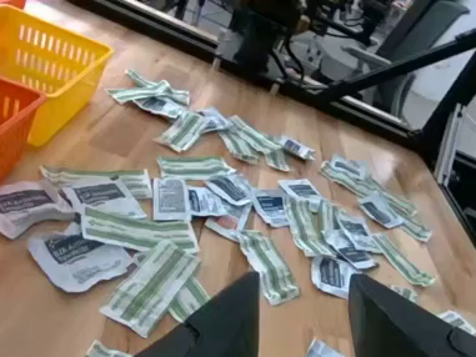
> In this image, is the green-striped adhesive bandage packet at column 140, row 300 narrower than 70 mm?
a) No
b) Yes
b
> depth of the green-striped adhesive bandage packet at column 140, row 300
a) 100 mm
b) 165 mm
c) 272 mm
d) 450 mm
c
